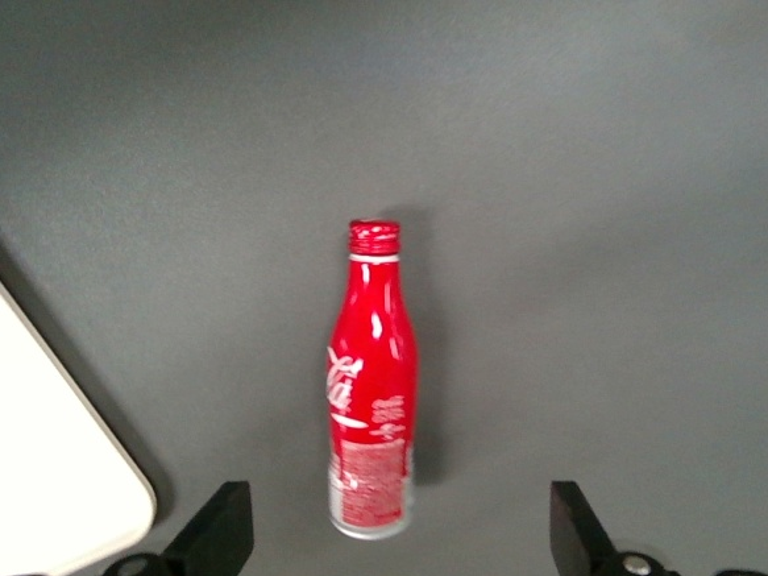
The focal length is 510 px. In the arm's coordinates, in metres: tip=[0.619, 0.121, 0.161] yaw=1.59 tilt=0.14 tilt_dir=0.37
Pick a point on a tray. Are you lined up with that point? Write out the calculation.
Tray: pixel (59, 461)
Where the gripper would land: (398, 356)
Gap right in the image ≈ -0.219 m
Gap up in the image ≈ -0.076 m
Image right, in the arm's axes = (cos(yaw), sin(yaw)) = (cos(1.59), sin(1.59)) = (-0.019, 1.000)
Image up, in the arm's axes = (-sin(yaw), cos(yaw)) = (-1.000, -0.019)
Move = gap right · image right + gap up · image up = -0.219 · (-0.019, 1.000) + (-0.076) · (-1.000, -0.019) = (0.080, -0.218) m
New position = tip + move = (0.619, 0.121) + (0.080, -0.218) = (0.699, -0.097) m
Length of the move = √(0.080² + (-0.218)²) = 0.232 m
Lined up (within 0.02 m)? 0.232 ≥ 0.02, so no
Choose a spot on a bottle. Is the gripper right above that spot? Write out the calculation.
Bottle: pixel (370, 382)
Where the gripper would land: (398, 356)
Gap right in the image ≈ -0.015 m
Gap up in the image ≈ -0.012 m
Image right, in the arm's axes = (cos(yaw), sin(yaw)) = (cos(1.59), sin(1.59)) = (-0.019, 1.000)
Image up, in the arm's axes = (-sin(yaw), cos(yaw)) = (-1.000, -0.019)
Move = gap right · image right + gap up · image up = -0.015 · (-0.019, 1.000) + (-0.012) · (-1.000, -0.019) = (0.012, -0.015) m
New position = tip + move = (0.619, 0.121) + (0.012, -0.015) = (0.631, 0.106) m
Length of the move = √(0.012² + (-0.015)²) = 0.019 m
Lined up (within 0.02 m)? 0.019 < 0.02, so yes
